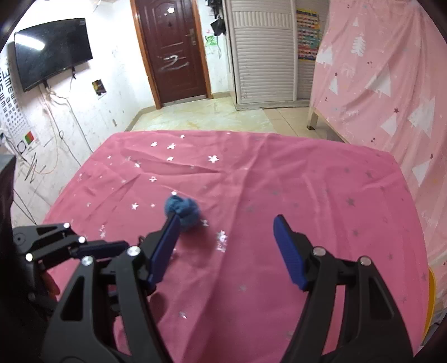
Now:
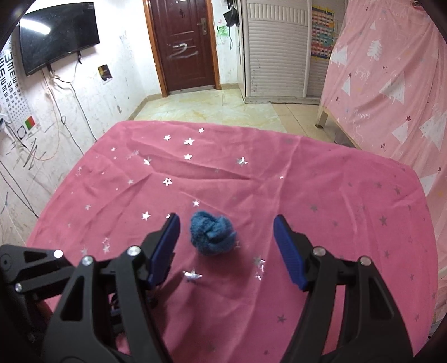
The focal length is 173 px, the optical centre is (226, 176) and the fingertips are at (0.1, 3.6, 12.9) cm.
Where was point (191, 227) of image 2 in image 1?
[165, 207]
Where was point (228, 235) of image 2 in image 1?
[192, 212]
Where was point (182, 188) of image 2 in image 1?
[164, 183]
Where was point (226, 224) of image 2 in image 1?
[190, 203]
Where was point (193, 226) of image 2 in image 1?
[166, 205]
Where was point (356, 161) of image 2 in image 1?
[323, 150]
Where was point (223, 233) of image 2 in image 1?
[187, 209]
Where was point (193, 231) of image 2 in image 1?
[166, 209]
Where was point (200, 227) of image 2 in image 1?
[171, 205]
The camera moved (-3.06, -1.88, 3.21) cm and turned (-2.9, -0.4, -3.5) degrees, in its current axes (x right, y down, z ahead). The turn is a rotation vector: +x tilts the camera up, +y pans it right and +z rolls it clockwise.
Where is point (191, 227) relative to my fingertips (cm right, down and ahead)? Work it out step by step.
In image 1: (165, 207)
Lens distortion: small
With the camera's turn undone = (165, 207) rotated by (2.9, 0.4, 3.5) degrees = (165, 194)
Disparity in y = 194 - 227 = -33 px
Pixels from centre = 194 - 176 = 18 px
Depth = (focal length × move down - pixels from centre × move ahead) / disparity = (173 × (-1.88) - 18 × 3.21) / (-33) = (-325.24 - 57.78) / (-33) = -383.02 / (-33) = 11.6 cm
Right of the camera ≈ -2.5 cm
Down from the camera ≈ 3.6 cm
Offset = (right, down, depth) - fingertips = (-2.5, 3.6, 11.6) - (0.1, 3.6, 12.9) = (-2.6, 0.0, -1.3) cm
Between the fingers? maybe
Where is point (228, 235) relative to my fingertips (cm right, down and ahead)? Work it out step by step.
In image 1: (192, 212)
Lens distortion: small
With the camera's turn undone = (192, 212) rotated by (2.9, 0.4, 3.5) degrees = (192, 201)
Disparity in x = 192 - 228 = -36 px
Pixels from centre = 192 - 226 = -34 px
Depth = (focal length × move right - pixels from centre × move ahead) / disparity = (173 × (-3.06) - (-34) × 3.21) / (-36) = (-529.38 - (-109.14)) / (-36) = -420.24 / (-36) = 11.7 cm
Right of the camera ≈ 0.1 cm
Down from the camera ≈ 4.2 cm
Offset = (right, down, depth) - fingertips = (0.1, 4.2, 11.7) - (0.1, 3.6, 12.9) = (0.0, 0.6, -1.2) cm
Between the fingers? yes
